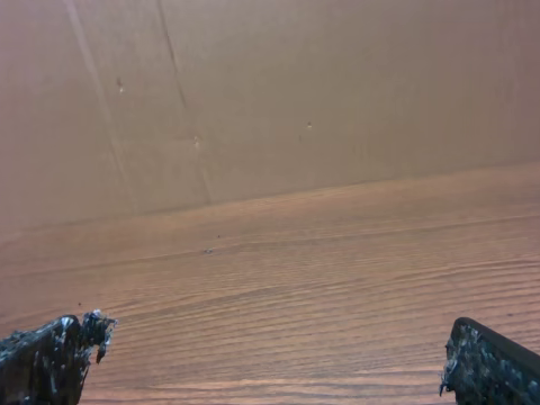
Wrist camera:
What's farther from the viewpoint: the spot at pixel <25, 99> or the spot at pixel <332, 336>?
=> the spot at pixel <25, 99>
Say whether the spot at pixel <57, 47> sits closer to the lens than the spot at pixel <483, 376> does. Answer yes or no.
=> no
The spot at pixel <25, 99> from the spot at pixel <332, 336>, distance in centimetres?
=> roughly 61.8 centimetres
Measure how far the spot at pixel <194, 290> and the spot at pixel <277, 230> are from each other. Use centimetres.
=> roughly 15.4 centimetres
